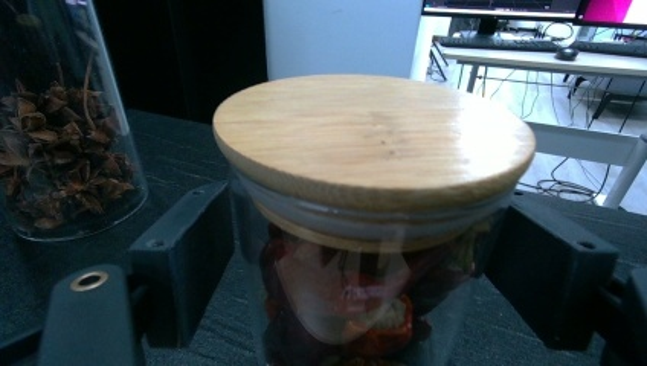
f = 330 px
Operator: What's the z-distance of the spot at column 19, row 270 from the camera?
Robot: 0.132 metres
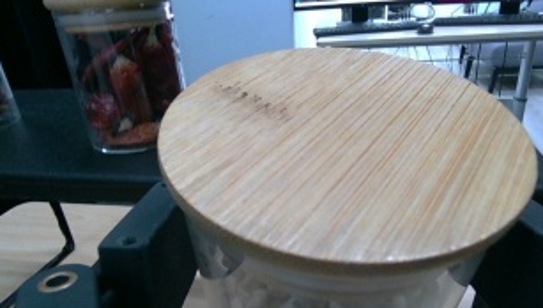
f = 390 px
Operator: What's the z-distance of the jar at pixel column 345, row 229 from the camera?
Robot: 0.051 metres
